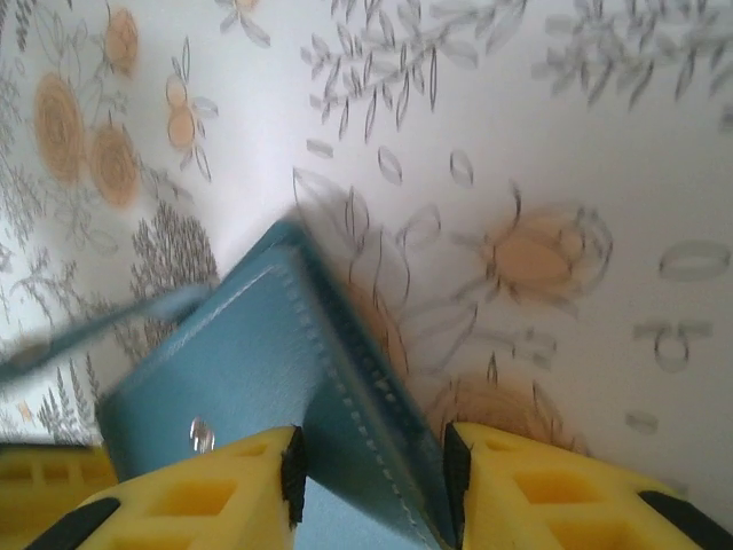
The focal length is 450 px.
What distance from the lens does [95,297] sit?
7.00 inches

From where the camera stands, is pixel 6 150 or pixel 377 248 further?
pixel 6 150

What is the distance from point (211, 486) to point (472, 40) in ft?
0.28

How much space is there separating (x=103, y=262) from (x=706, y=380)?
0.605ft

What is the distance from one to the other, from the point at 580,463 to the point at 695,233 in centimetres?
3.9

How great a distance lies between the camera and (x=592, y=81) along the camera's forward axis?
0.07m

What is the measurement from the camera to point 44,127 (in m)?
0.18

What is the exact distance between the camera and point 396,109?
88mm

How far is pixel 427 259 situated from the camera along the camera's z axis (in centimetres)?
9.0

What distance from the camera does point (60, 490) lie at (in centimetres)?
14.3

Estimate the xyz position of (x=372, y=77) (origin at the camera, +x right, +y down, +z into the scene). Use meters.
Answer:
(0.001, -0.040, 0.090)

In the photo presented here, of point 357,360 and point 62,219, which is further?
point 62,219

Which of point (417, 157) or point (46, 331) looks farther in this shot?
point (46, 331)

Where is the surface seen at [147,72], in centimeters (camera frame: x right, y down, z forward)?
(-6.7, -6.0, 13.2)

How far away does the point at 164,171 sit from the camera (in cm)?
13.6

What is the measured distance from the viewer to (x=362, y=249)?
9.9 centimetres

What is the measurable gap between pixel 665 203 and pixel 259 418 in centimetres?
8.9
